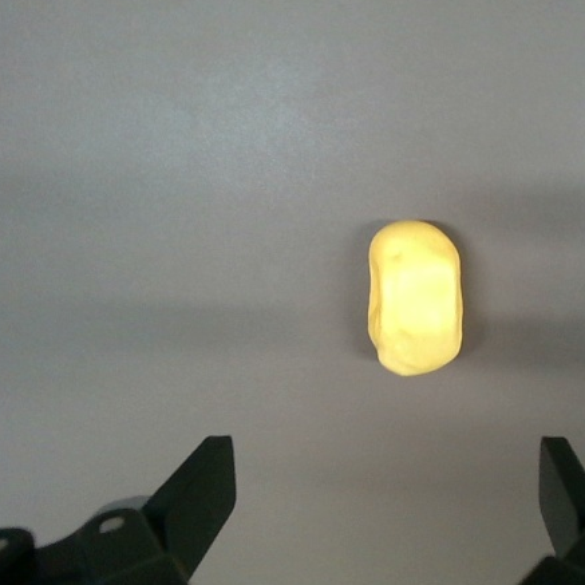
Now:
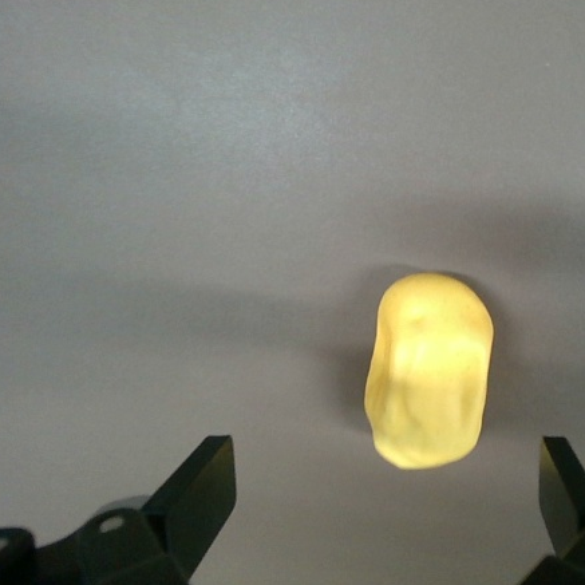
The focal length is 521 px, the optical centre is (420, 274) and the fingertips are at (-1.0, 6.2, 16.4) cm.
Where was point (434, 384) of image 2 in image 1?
[416, 301]
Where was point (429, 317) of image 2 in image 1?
[404, 252]
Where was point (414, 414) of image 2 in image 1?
[403, 327]
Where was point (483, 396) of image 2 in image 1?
[458, 308]
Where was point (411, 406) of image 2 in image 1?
[400, 321]
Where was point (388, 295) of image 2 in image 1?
[374, 240]
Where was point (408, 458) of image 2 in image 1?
[406, 365]
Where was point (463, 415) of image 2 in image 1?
[443, 324]
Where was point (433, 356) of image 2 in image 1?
[412, 280]
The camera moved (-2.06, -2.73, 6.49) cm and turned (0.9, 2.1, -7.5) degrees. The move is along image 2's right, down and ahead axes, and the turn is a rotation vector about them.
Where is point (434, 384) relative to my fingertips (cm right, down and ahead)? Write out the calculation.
Match in image 1: (416, 301)
Lens distortion: small
Without the rotation = (416, 301) rotated by (-0.9, -2.1, 7.5) degrees = (393, 307)
Disparity in y = 307 − 384 = -77 px
Pixels from centre = 307 − 274 = 33 px
Depth = (focal length × move down − pixels from centre × move ahead) / disparity = (521 × (-2.73) − 33 × 6.49) / (-77) = (-1422.33 − 214.17) / (-77) = -1636.5 / (-77) = 21.3 cm
Right of the camera = (x − centre x) × depth / focal length = (434 − 420) × 21.3 / 521 = 0.6 cm
Down from the camera = (y − centre y) × depth / focal length = (384 − 274) × 21.3 / 521 = 4.5 cm
From the fingertips = (right, down, depth) − fingertips = (0.6, 4.5, 21.3) − (-1.0, 6.2, 16.4) = (1.6, -1.7, 4.9) cm
Is that point where the fingertips would close? no
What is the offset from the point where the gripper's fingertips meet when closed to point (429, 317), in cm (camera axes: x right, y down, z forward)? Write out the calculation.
Match in image 1: (404, 252)
Lens distortion: small
Without the rotation = (404, 252) rotated by (-0.9, -2.1, 7.5) degrees = (387, 257)
Disparity in y = 257 − 317 = -60 px
Pixels from centre = 257 − 274 = -17 px
Depth = (focal length × move down − pixels from centre × move ahead) / disparity = (521 × (-2.73) − (-17) × 6.49) / (-60) = (-1422.33 − (-110.33)) / (-60) = -1312 / (-60) = 21.9 cm
Right of the camera = (x − centre x) × depth / focal length = (429 − 420) × 21.9 / 521 = 0.4 cm
Down from the camera = (y − centre y) × depth / focal length = (317 − 274) × 21.9 / 521 = 1.8 cm
From the fingertips = (right, down, depth) − fingertips = (0.4, 1.8, 21.9) − (-1.0, 6.2, 16.4) = (1.4, -4.4, 5.5) cm
Is that point where the fingertips would close? no
